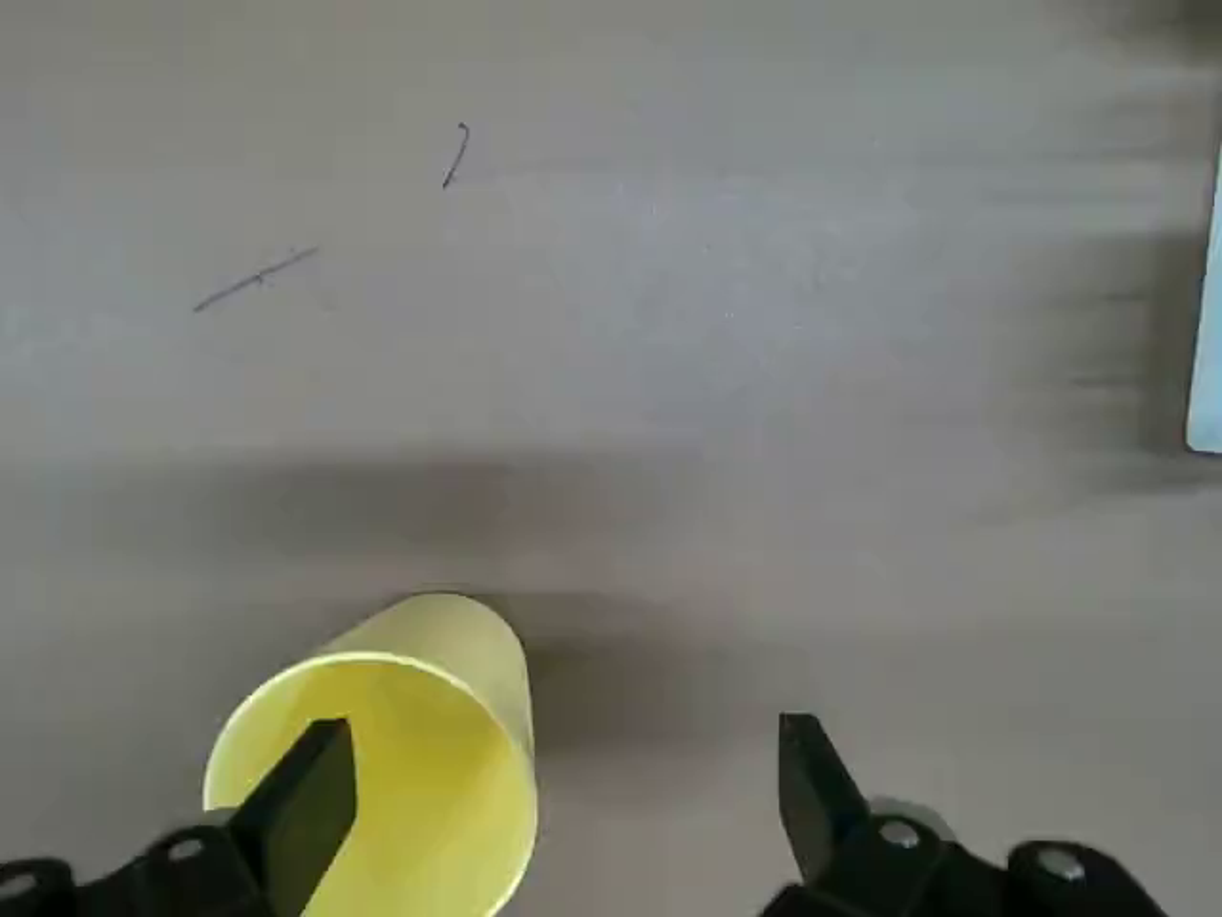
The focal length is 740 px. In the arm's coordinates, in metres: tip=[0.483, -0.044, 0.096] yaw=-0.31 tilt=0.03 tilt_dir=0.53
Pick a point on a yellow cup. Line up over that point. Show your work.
Yellow cup: at (440, 810)
Going straight down, the gripper lands at: (582, 599)
Offset right in the image ≈ -0.039 m
Offset up in the image ≈ -0.048 m
Image right, in the arm's axes = (cos(yaw), sin(yaw)) = (cos(-0.31), sin(-0.31)) = (0.952, -0.305)
Image up, in the arm's axes = (-sin(yaw), cos(yaw)) = (0.305, 0.952)
Move = offset right × image right + offset up × image up = -0.039 × (0.952, -0.305) + (-0.048) × (0.305, 0.952) = (-0.052, -0.034) m
New position = tip + move = (0.483, -0.044) + (-0.052, -0.034) = (0.431, -0.078) m
Length of the move = √((-0.052)² + (-0.034)²) = 0.062 m
Already lined up (within 0.02 m)? 0.062 ≥ 0.02, so no
